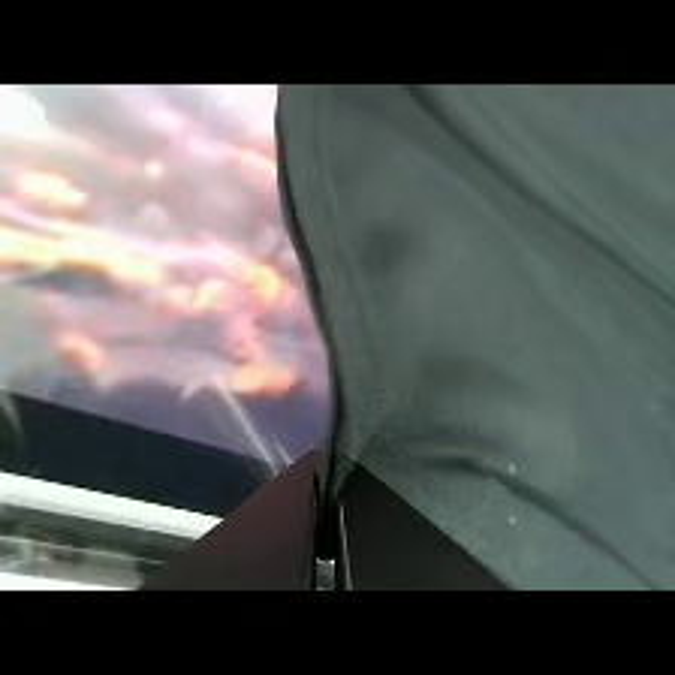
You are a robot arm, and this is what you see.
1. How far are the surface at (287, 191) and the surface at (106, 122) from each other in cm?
It's about 7.3cm.
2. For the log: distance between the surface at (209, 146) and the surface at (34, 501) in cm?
I'd say 15.9cm.
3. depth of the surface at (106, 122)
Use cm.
Around 24.7cm.
